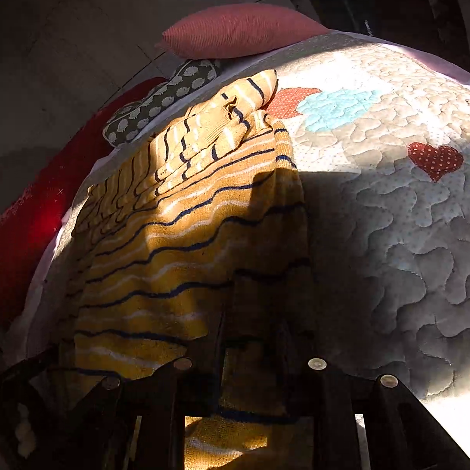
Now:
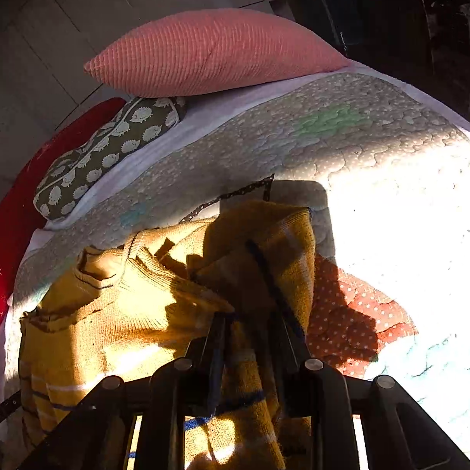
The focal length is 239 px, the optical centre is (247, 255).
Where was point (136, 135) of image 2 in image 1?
[186, 84]
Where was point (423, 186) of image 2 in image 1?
[335, 60]
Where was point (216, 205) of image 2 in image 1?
hidden
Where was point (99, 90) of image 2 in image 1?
[139, 74]
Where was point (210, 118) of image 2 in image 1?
[237, 69]
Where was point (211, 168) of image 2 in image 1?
hidden
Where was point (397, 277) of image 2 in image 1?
[314, 82]
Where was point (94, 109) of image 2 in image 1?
[140, 85]
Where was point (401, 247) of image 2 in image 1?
[317, 75]
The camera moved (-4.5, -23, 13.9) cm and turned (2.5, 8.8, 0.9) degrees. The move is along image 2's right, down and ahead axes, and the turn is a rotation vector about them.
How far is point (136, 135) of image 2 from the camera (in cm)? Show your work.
Same point in image 1: (186, 84)
Lens distortion: too large to triangulate
Estimated depth ≈ 39.5 cm
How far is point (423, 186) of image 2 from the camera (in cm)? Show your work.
Same point in image 1: (335, 60)
Lens distortion: too large to triangulate
Estimated depth ≈ 13.7 cm
